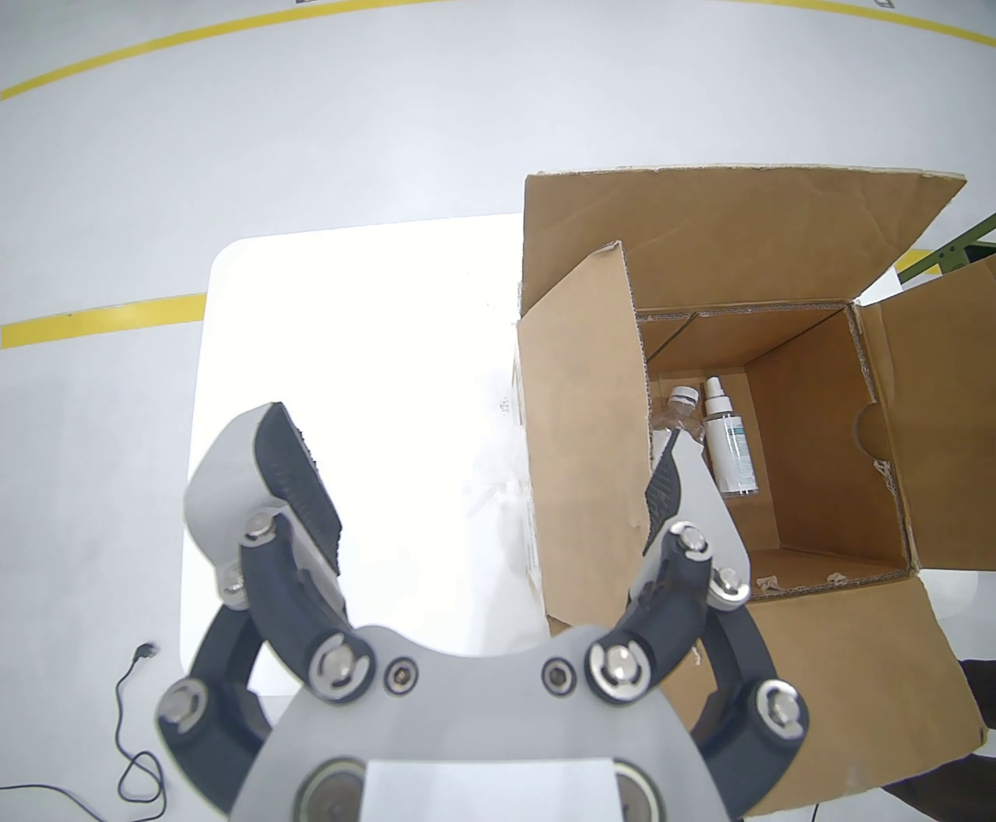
1. Which half of the picture would contain the plastic bottle located at (724,429), left or right, after a flip that keeps the left and right edges where they are?
right
2. Which image half, right or left, should the arm drop a lid in so it is on the other side from the plastic bottle located at (724,429)?
left
